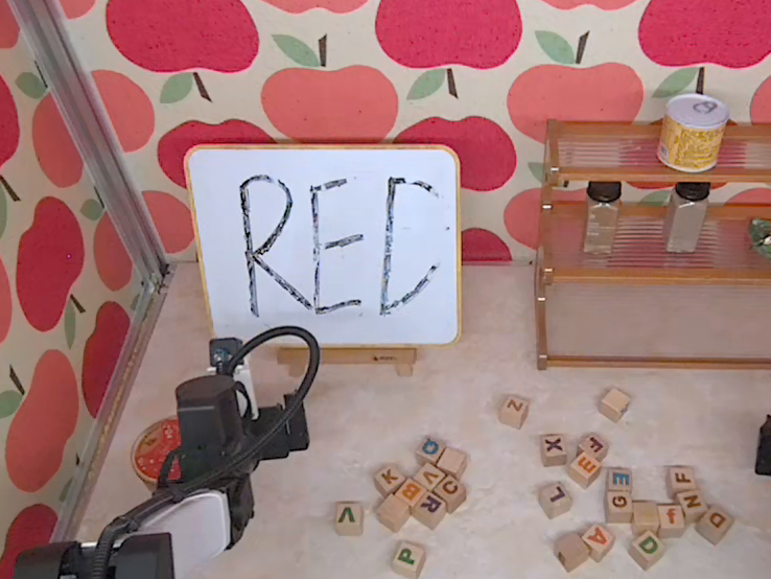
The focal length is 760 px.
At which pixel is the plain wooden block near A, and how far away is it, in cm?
(570, 551), 90.9 cm
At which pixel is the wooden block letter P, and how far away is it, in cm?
(406, 559), 88.9 cm
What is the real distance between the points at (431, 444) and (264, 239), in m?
0.344
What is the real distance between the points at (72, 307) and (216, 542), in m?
0.550
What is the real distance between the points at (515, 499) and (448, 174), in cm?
41.9
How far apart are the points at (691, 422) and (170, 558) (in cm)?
73.6
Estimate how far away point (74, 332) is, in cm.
104.1
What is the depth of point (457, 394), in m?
1.074
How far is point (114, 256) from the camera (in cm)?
119.9
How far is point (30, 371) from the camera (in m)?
0.935
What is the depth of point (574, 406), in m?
1.054
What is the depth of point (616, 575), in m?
0.909
